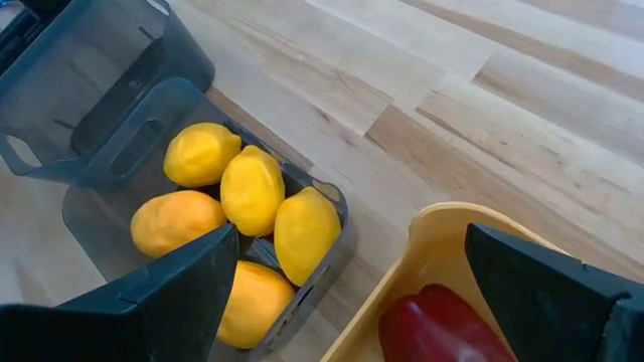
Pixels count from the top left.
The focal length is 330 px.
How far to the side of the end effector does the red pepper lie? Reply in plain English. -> 4.9 cm to the right, roughly.
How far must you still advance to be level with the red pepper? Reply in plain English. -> I'd say 4.6 cm.
